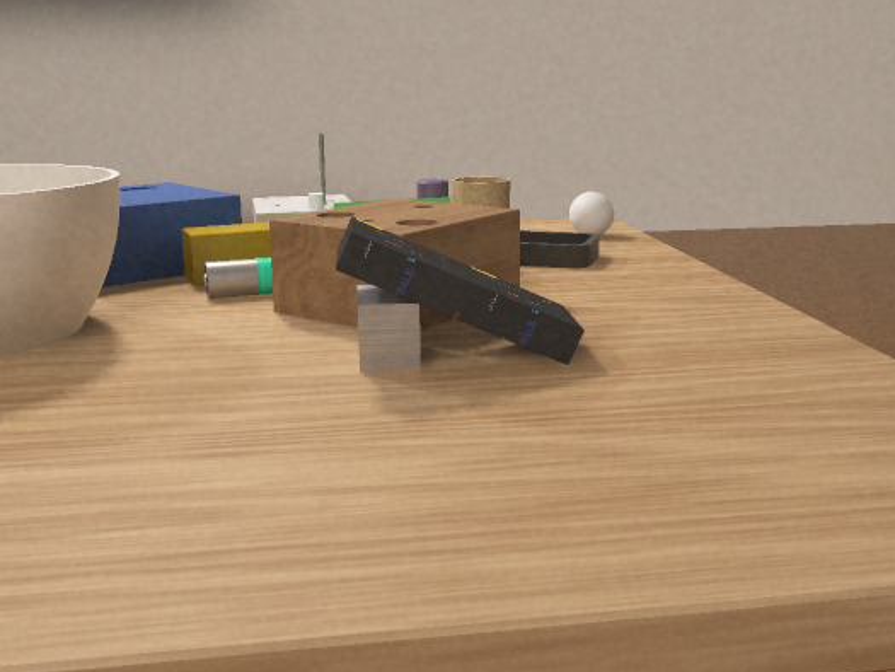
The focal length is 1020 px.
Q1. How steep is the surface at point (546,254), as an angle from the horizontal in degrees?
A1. Approx. 90 degrees

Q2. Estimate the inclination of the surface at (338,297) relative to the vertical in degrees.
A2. Approx. 0 degrees

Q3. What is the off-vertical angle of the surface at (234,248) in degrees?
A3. Approx. 0 degrees

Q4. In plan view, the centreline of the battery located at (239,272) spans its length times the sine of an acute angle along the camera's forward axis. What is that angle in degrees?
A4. Approx. 18 degrees

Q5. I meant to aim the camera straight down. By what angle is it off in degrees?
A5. Approx. 75 degrees

